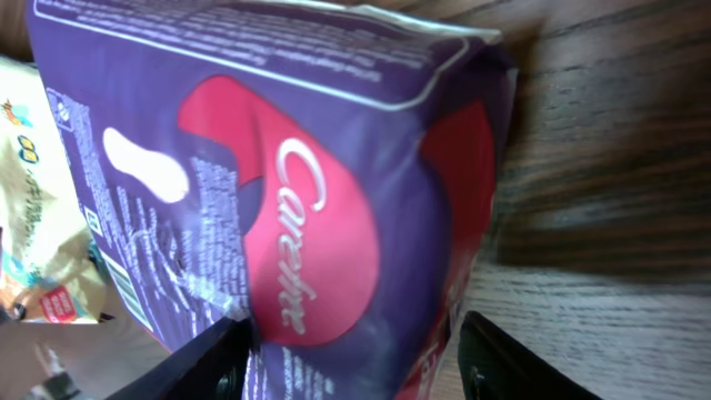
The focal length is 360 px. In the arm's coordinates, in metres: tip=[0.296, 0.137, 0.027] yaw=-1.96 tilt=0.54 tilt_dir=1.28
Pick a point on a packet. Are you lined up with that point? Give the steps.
Packet: at (52, 289)
Going straight down, the gripper lands at: (409, 256)
Error right in the picture ≈ -0.267 m
Error up in the picture ≈ -0.112 m
Picture right, in the arm's axes = (cos(yaw), sin(yaw)) = (cos(-1.96), sin(-1.96)) = (-0.379, -0.925)
Picture up, in the arm's axes = (-sin(yaw), cos(yaw)) = (0.925, -0.379)
Move = error right × picture right + error up × picture up = -0.267 × (-0.379, -0.925) + (-0.112) × (0.925, -0.379) = (-0.002, 0.289) m
Goal = tip + move = (0.296, 0.137) + (-0.002, 0.289) = (0.294, 0.426) m
Length of the move = √((-0.002)² + 0.289²) = 0.289 m
Lined up (within 0.02 m)? 0.289 ≥ 0.02, so no
